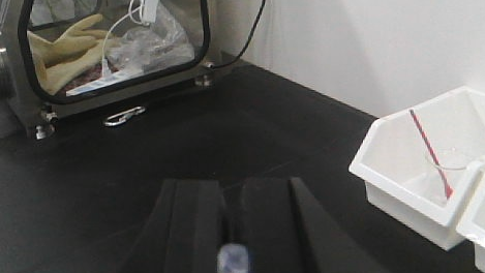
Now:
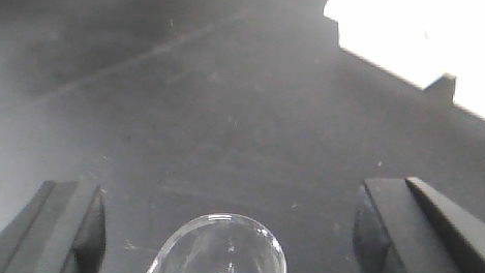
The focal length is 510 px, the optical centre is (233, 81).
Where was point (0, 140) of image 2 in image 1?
out of view
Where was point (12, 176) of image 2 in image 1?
out of view
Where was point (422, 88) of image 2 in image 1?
[446, 249]
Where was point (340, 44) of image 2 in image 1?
[368, 200]
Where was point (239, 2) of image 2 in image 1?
[279, 153]
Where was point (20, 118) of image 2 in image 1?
[72, 261]
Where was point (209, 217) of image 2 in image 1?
out of view
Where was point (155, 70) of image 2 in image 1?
hidden
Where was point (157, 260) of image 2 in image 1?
out of view
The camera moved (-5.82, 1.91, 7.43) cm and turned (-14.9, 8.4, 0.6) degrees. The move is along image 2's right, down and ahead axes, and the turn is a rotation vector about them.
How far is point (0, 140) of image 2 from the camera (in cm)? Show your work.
Same point in image 1: out of view, so can't triangulate
Estimated depth: about 55.1 cm
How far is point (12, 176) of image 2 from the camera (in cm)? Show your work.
Same point in image 1: out of view, so can't triangulate
Estimated depth: about 50.7 cm
